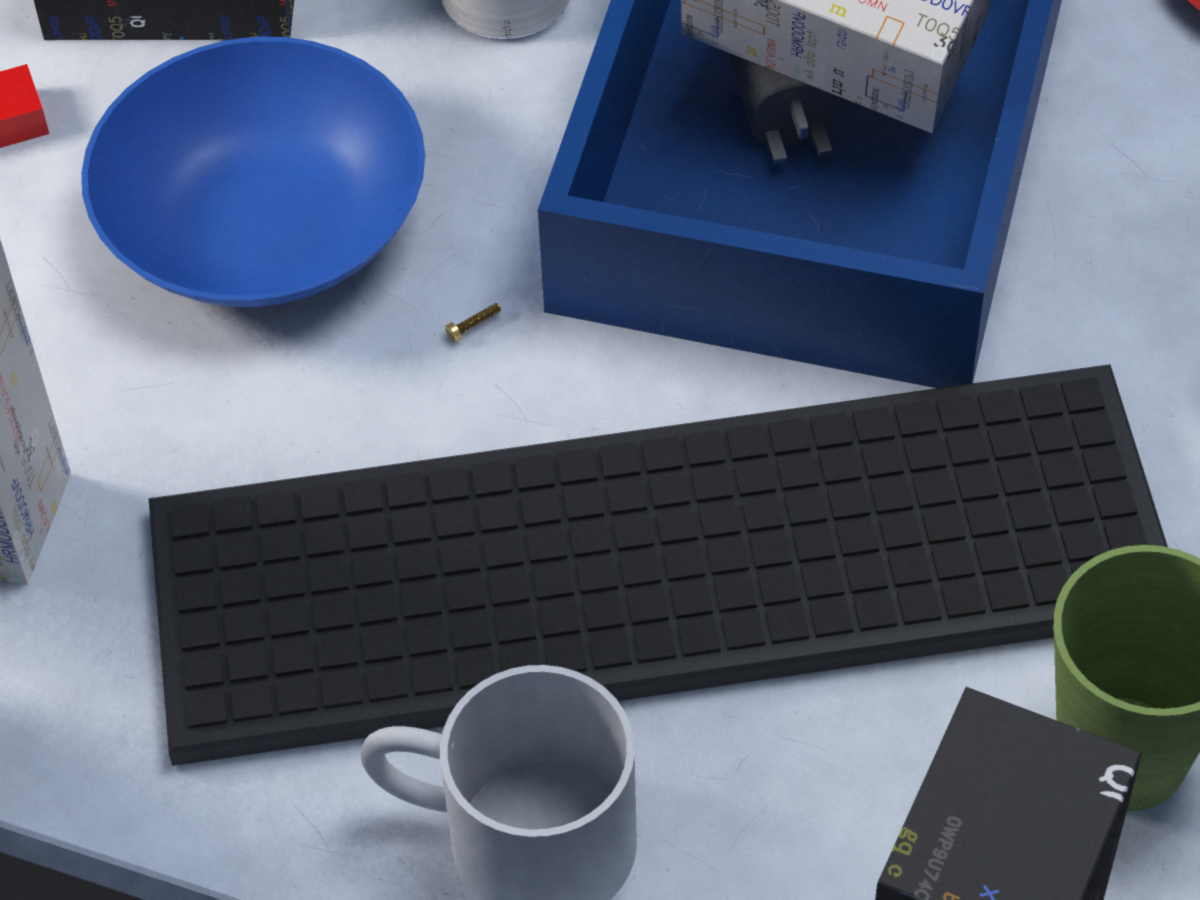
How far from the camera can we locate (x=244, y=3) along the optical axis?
145.3 cm

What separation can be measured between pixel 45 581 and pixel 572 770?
251 millimetres

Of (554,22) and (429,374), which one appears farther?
(554,22)

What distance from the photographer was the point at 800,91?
139.2 centimetres

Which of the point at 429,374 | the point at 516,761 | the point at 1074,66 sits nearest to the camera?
the point at 516,761

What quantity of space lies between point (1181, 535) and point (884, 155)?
0.25 m

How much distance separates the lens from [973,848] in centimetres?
103.5

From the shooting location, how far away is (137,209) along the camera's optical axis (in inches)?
54.91

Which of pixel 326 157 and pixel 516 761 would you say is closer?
pixel 516 761

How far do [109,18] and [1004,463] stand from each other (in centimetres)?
50.1

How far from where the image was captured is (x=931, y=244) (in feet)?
4.55

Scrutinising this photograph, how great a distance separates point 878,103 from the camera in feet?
4.51

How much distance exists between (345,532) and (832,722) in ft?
0.74

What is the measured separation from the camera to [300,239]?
1396 millimetres

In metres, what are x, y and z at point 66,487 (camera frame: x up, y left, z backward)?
(-0.017, 0.238, -1.323)

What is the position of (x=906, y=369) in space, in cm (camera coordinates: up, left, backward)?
(3.6, -13.8, -133.8)

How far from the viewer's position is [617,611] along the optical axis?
4.133 feet

